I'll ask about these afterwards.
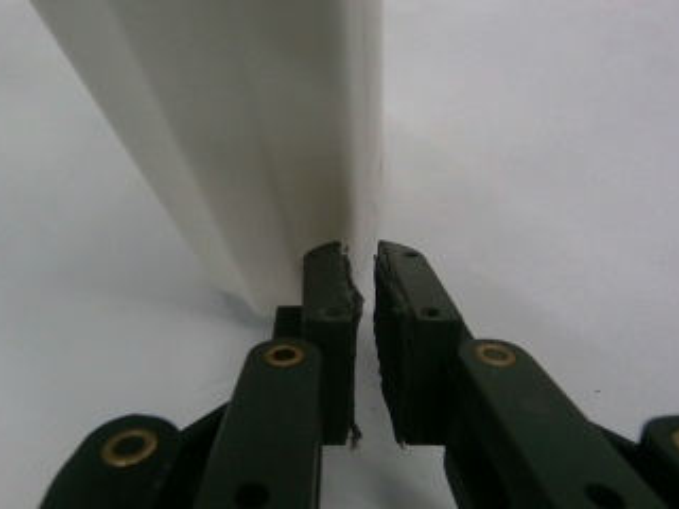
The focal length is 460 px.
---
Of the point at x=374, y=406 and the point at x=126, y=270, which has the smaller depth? The point at x=374, y=406
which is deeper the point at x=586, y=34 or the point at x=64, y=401 The point at x=586, y=34
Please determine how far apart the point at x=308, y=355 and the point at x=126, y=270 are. 92mm
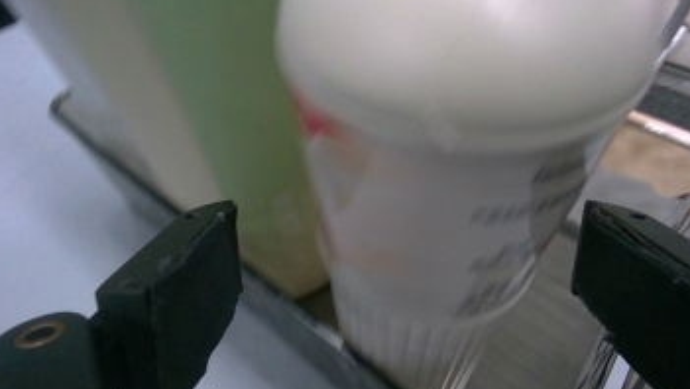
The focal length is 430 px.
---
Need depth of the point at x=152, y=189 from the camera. 170mm
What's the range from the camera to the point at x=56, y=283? 235mm
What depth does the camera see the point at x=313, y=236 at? 185mm
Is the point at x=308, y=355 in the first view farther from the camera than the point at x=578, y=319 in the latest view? No
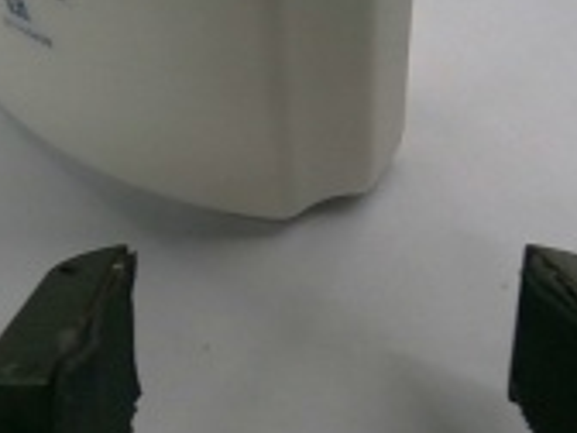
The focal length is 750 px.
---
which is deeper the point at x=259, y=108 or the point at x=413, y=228 The point at x=413, y=228
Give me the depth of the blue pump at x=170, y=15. 98mm
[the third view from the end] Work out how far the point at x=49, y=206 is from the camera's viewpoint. 150mm
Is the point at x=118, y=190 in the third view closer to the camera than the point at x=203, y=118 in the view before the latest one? No
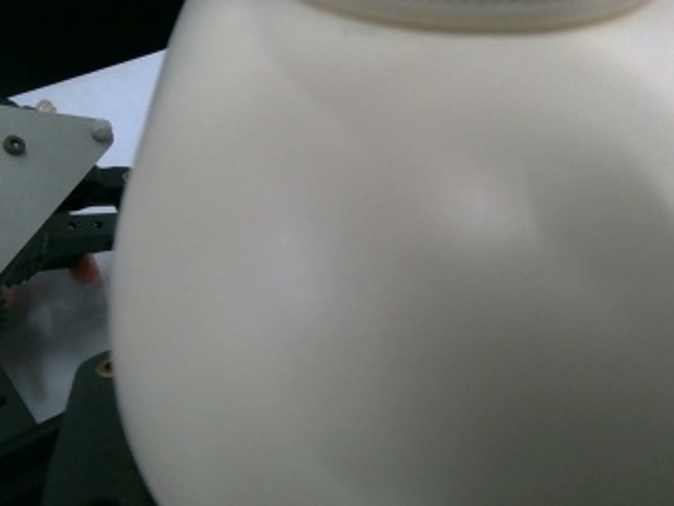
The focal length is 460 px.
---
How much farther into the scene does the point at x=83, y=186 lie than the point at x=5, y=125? 65mm
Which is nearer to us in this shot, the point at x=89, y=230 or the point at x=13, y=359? The point at x=89, y=230
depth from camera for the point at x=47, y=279 234mm
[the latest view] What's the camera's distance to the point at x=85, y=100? 321mm
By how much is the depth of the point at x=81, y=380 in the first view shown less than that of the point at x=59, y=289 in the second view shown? 112mm
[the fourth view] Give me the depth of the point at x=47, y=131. 121mm
